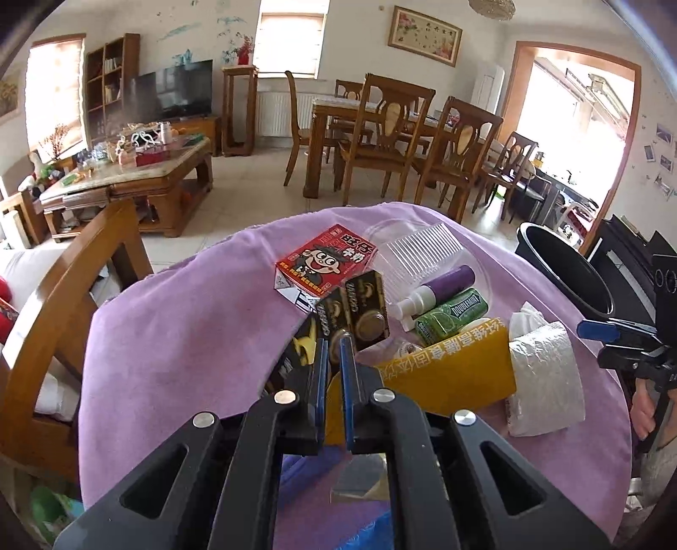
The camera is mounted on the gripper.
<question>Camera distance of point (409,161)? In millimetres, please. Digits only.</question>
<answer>1495</answer>
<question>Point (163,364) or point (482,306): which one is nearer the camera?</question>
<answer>point (163,364)</answer>
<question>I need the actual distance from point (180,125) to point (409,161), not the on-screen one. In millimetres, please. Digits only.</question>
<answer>2509</answer>
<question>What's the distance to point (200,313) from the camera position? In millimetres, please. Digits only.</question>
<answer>185</answer>
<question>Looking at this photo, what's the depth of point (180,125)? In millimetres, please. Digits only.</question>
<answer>2173</answer>
